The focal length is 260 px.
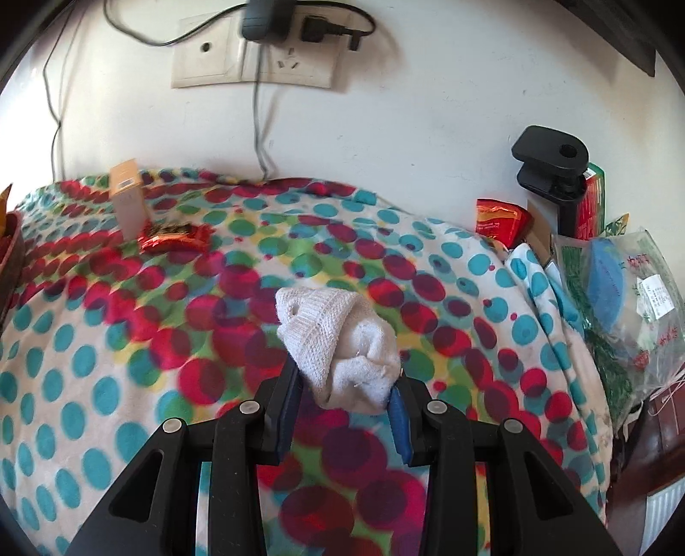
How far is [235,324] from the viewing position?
0.150 m

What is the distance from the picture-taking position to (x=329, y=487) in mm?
99

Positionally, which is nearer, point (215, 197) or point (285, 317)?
point (285, 317)

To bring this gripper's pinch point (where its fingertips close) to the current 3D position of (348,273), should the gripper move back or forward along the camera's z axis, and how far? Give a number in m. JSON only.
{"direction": "forward", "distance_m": 0.067}

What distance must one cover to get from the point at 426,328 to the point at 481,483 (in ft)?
0.363

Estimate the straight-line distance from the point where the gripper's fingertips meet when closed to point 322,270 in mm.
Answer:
82

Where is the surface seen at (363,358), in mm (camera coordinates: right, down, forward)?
(9, 25, 95)

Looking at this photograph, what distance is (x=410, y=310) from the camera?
0.183 meters

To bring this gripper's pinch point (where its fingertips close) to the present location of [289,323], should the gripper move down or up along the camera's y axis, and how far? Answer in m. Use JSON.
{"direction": "up", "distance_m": 0.022}

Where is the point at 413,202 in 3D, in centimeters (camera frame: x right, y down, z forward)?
(8.3, -9.9, 27.9)

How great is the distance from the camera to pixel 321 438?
0.116 m

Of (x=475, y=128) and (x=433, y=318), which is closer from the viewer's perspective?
(x=433, y=318)

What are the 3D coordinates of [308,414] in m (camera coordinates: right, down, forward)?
(-0.016, 0.063, 0.123)

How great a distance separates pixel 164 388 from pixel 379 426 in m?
0.118

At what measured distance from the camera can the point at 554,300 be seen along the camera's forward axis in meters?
0.176

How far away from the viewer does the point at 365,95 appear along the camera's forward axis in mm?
194

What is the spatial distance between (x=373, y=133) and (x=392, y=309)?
0.173m

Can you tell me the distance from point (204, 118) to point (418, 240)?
0.258 m

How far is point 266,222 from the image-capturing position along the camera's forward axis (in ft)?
0.725

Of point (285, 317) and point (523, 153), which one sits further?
point (523, 153)

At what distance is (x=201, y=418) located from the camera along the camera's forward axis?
108 millimetres

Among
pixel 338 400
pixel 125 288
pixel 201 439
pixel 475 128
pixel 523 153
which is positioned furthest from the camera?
pixel 475 128

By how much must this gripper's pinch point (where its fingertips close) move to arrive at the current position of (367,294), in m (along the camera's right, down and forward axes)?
(0.018, -0.034, 0.056)

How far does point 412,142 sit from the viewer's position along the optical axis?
227mm

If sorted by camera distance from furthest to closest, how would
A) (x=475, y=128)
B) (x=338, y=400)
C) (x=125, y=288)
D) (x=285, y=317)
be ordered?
(x=475, y=128) → (x=125, y=288) → (x=285, y=317) → (x=338, y=400)

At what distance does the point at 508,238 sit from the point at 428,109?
0.607 feet

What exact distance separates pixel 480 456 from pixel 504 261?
0.768 feet
